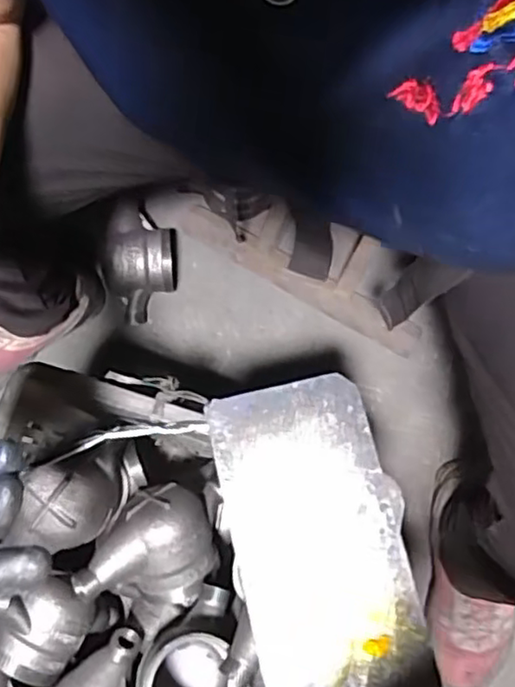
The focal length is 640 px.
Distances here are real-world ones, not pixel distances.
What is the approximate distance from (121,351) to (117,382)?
0.273 meters

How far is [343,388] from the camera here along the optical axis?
1.658 feet

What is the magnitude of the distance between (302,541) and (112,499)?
178mm

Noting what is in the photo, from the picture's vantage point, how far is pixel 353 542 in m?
0.481

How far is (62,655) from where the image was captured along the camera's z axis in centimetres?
56.7

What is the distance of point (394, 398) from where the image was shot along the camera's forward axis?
30.78 inches

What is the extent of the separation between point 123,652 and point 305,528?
0.649 feet

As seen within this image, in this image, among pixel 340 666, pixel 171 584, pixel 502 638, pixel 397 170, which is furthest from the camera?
pixel 502 638

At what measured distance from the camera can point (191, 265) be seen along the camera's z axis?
2.684 feet

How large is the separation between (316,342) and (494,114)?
1.945 ft

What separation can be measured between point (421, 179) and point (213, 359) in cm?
56.5

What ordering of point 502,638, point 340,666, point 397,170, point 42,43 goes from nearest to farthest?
point 397,170, point 42,43, point 340,666, point 502,638

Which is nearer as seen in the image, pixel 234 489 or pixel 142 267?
pixel 234 489

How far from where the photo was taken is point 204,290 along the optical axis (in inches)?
31.95

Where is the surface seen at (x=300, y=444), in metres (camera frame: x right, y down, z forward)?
(0.032, 0.076, 0.491)

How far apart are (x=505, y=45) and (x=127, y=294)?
608 millimetres

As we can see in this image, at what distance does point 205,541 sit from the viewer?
22.52 inches

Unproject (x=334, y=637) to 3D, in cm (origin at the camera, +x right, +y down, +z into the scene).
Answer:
(5.3, 20.5, 46.4)

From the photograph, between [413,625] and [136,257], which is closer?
[413,625]

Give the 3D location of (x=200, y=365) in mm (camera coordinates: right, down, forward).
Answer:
(-70, 26, 781)

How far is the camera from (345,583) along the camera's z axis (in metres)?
0.473

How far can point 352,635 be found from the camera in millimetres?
465

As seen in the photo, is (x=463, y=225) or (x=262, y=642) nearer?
(x=463, y=225)
